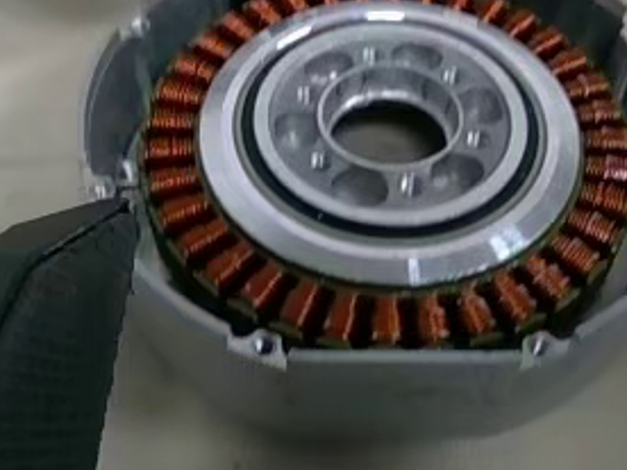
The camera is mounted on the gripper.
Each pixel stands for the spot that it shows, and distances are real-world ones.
> Checking: how far is point (500, 191) from point (475, 203)? Answer in a sentence.
The Euclidean distance from point (500, 191) to point (475, 203) measures 0.5 cm.
> Checking: how far is point (278, 300) from point (437, 91)? Answer in a sentence.
The Euclidean distance from point (278, 300) to point (437, 91) measures 4.3 cm.
> Checking: how far is point (485, 141) from point (273, 17)? Answer in a sentence.
The Euclidean distance from point (485, 141) to point (273, 17) measures 4.4 cm.
> Quick one: depth of point (437, 91)? Answer in a sentence.
The image puts point (437, 91) at a depth of 13.6 cm.
> How far away does point (475, 203) sit from the point where this was shot? Answer in a sentence.
Point (475, 203) is at a depth of 12.2 cm.
